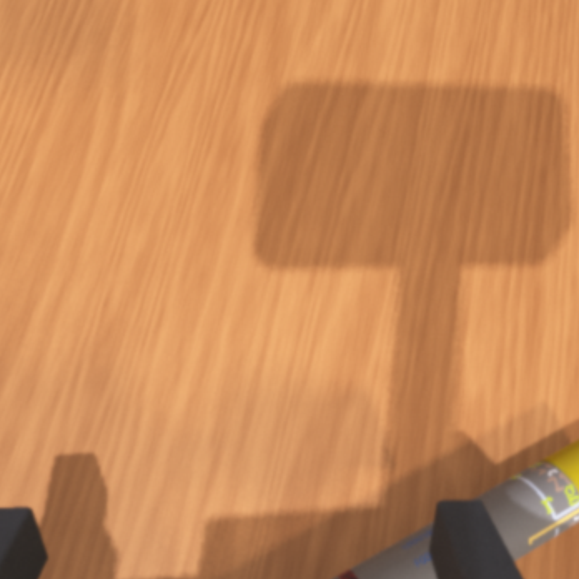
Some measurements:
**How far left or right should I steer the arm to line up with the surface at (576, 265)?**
8.8cm to the right.

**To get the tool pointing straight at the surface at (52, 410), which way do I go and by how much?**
4.3cm to the left, then 0.8cm up.

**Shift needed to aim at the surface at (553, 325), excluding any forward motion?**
7.9cm to the right, then 1.6cm up.

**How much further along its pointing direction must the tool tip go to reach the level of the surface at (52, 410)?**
2.9cm.

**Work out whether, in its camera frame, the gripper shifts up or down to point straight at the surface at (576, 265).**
Up.

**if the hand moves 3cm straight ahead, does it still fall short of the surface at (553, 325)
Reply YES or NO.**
YES.

